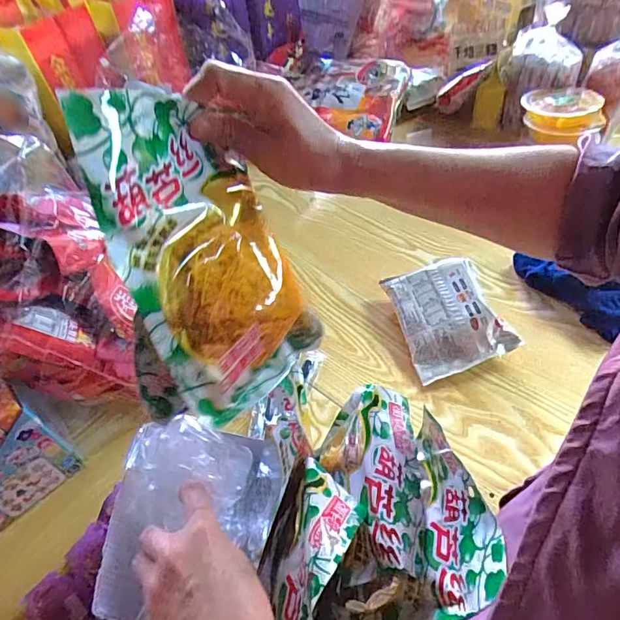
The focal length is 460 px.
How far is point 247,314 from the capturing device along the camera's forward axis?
0.32 m

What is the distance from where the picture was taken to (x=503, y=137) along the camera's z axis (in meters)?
1.05

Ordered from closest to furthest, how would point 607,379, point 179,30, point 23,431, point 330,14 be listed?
1. point 607,379
2. point 23,431
3. point 179,30
4. point 330,14

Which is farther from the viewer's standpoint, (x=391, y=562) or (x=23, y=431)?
(x=23, y=431)

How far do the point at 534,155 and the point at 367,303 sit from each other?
15.89 inches

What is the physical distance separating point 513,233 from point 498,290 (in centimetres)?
39.1

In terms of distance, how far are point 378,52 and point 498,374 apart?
955 mm

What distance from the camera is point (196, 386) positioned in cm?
29.1

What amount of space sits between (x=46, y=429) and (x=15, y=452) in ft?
0.12

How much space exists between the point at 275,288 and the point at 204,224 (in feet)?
0.22

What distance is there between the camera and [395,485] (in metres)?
0.37

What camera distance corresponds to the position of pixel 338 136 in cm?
34.6

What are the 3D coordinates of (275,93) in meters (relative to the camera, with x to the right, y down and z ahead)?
(-0.024, -0.150, 0.318)

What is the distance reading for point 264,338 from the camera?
31.9 cm

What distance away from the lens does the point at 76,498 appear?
1.917ft

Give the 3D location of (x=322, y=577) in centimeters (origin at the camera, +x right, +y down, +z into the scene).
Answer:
(0.8, 17.4, 30.0)

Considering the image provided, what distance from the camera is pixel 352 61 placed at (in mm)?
1177

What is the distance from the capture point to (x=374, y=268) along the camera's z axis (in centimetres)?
79.4

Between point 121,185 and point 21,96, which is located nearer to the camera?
point 121,185

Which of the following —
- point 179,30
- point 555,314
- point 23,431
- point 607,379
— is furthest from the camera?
point 179,30

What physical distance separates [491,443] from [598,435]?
437 mm

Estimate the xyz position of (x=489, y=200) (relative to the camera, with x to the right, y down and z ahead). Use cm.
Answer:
(13.8, -8.4, 35.2)
